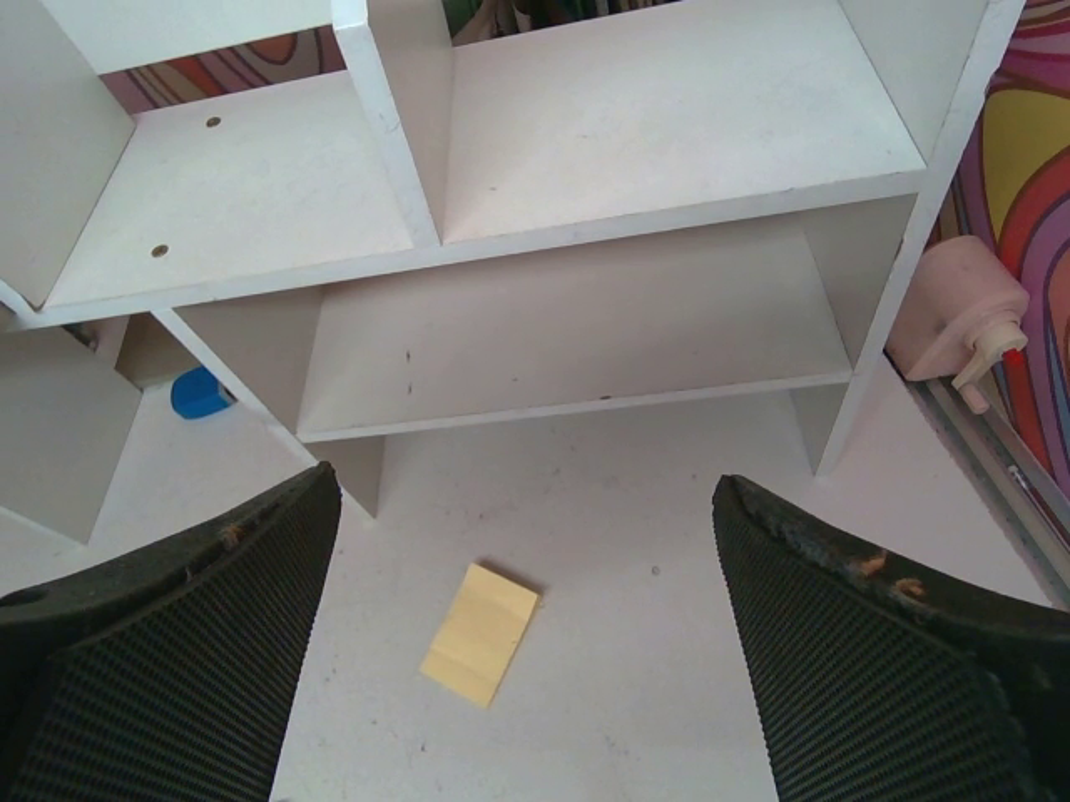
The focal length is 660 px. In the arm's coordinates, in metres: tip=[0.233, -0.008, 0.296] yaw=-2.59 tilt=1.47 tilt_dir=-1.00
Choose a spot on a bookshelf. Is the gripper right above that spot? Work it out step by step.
Bookshelf: at (674, 201)
Spot straight below the gripper: (627, 711)
Offset right in the image ≈ 0.047 m
Offset up in the image ≈ 0.136 m
Image right, in the arm's axes = (cos(yaw), sin(yaw)) = (cos(-2.59), sin(-2.59)) = (-0.852, -0.524)
Image up, in the arm's axes = (-sin(yaw), cos(yaw)) = (0.524, -0.852)
Move = offset right × image right + offset up × image up = 0.047 × (-0.852, -0.524) + 0.136 × (0.524, -0.852) = (0.031, -0.141) m
New position = tip + move = (0.233, -0.008) + (0.031, -0.141) = (0.264, -0.149) m
Length of the move = √(0.031² + (-0.141)²) = 0.144 m
Lined up (within 0.02 m)? 0.144 ≥ 0.02, so no
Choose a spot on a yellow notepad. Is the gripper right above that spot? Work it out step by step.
Yellow notepad: at (489, 617)
Spot straight below the gripper: (627, 711)
Offset right in the image ≈ -0.084 m
Offset up in the image ≈ 0.056 m
Image right, in the arm's axes = (cos(yaw), sin(yaw)) = (cos(-2.59), sin(-2.59)) = (-0.852, -0.524)
Image up, in the arm's axes = (-sin(yaw), cos(yaw)) = (0.524, -0.852)
Move = offset right × image right + offset up × image up = -0.084 × (-0.852, -0.524) + 0.056 × (0.524, -0.852) = (0.101, -0.004) m
New position = tip + move = (0.233, -0.008) + (0.101, -0.004) = (0.334, -0.012) m
Length of the move = √(0.101² + (-0.004)²) = 0.101 m
Lined up (within 0.02 m)? 0.101 ≥ 0.02, so no
